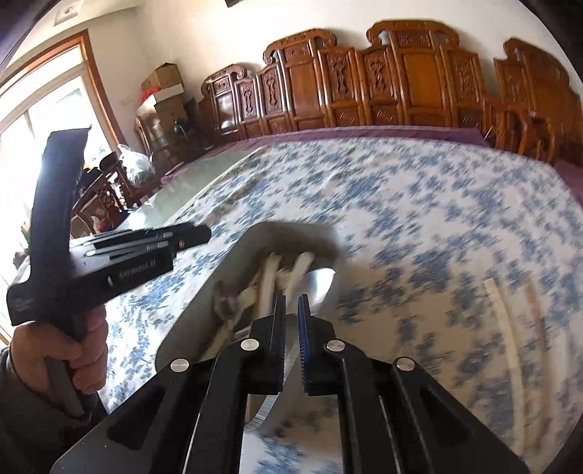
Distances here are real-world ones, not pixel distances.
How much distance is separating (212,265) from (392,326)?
257mm

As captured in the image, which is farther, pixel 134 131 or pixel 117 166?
pixel 134 131

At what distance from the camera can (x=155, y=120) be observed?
1447 millimetres

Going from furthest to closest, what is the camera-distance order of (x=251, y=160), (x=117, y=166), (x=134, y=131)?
(x=134, y=131)
(x=117, y=166)
(x=251, y=160)

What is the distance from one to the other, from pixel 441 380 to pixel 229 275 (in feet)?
0.779

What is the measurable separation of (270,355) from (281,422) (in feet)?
0.409

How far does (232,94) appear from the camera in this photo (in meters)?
1.394

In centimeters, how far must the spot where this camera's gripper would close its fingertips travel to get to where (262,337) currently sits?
4.5

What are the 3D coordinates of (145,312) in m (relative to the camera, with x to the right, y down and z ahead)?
(-0.217, 0.100, 0.277)

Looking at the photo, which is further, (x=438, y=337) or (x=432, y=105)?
(x=432, y=105)

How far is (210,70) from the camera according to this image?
1354mm

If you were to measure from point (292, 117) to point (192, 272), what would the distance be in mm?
1295

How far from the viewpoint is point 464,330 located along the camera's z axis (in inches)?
5.91

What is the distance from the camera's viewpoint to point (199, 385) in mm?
64

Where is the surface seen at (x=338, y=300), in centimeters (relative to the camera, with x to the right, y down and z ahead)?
(4.9, 5.6, 22.3)

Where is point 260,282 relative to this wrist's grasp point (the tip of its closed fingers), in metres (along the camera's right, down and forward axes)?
(-0.033, 0.002, 0.109)

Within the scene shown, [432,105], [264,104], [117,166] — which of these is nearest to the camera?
[432,105]

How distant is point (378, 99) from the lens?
0.949 metres

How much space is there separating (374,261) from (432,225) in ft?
0.343

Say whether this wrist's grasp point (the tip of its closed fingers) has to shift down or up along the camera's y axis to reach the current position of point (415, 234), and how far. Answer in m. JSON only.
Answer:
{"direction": "up", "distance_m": 0.051}

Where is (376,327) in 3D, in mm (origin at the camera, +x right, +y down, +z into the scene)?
(80, 75, 188)

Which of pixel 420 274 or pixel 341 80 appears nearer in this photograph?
pixel 420 274

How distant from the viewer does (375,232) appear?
0.920 ft

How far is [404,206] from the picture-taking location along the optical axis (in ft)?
0.994

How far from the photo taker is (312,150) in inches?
22.45

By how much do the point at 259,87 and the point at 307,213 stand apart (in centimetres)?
141.1

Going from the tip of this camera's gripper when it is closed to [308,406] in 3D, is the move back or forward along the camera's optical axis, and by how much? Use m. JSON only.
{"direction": "forward", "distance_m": 0.021}
